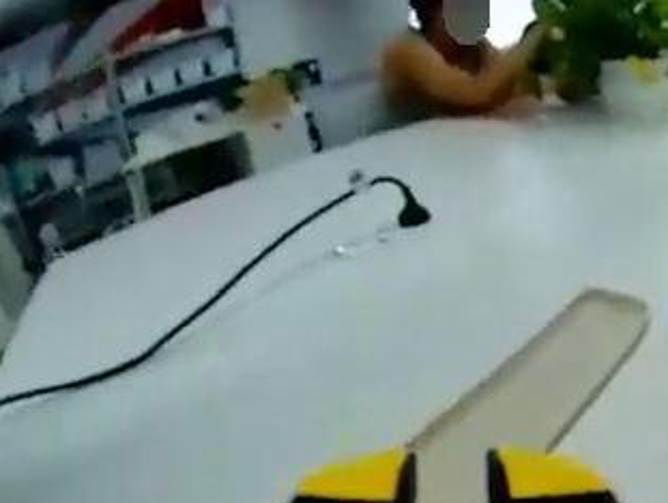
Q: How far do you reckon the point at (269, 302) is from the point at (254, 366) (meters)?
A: 0.094 m
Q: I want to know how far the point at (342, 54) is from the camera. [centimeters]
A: 483.2 cm
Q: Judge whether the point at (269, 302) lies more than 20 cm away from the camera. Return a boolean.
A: true
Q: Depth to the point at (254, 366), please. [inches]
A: 12.2 in
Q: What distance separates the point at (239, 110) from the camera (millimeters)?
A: 2900 mm
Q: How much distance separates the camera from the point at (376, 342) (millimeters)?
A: 299 mm
